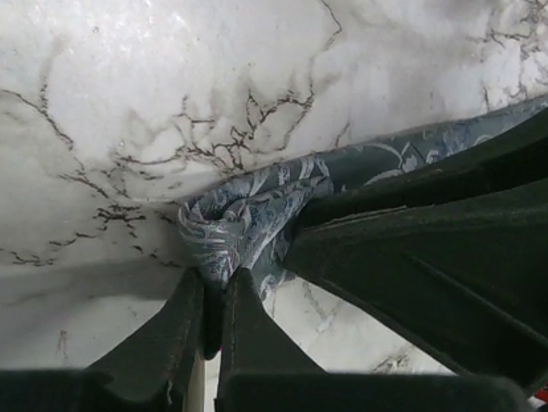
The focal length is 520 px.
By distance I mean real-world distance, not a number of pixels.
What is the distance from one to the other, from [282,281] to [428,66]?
0.119 metres

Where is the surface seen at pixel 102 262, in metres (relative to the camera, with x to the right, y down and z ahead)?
(-0.049, 0.016, 0.145)

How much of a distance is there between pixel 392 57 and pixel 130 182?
125mm

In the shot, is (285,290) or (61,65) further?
(285,290)

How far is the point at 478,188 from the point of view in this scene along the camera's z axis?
17.1 centimetres

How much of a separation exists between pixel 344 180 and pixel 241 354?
12.2 cm

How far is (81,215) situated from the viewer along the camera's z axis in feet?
0.451

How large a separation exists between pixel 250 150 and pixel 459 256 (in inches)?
2.87

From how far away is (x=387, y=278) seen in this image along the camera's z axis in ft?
0.509

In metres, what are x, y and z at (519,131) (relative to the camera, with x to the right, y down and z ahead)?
(0.078, -0.024, 0.170)

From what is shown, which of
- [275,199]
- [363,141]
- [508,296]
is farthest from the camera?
[363,141]

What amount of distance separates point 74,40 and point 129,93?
20 mm

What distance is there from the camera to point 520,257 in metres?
0.140

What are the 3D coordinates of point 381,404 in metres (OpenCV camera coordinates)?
(0.007, 0.013, 0.033)

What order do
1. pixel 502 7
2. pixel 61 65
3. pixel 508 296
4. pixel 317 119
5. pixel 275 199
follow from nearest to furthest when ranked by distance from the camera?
pixel 61 65, pixel 508 296, pixel 275 199, pixel 317 119, pixel 502 7

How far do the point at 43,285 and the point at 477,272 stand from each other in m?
0.118

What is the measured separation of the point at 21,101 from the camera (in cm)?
12.1

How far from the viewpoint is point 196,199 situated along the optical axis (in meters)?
0.160

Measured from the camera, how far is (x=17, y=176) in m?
0.124

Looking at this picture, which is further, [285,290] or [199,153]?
[285,290]

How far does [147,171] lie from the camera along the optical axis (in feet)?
0.487

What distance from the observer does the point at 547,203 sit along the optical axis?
0.131 m

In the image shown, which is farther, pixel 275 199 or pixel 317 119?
pixel 317 119
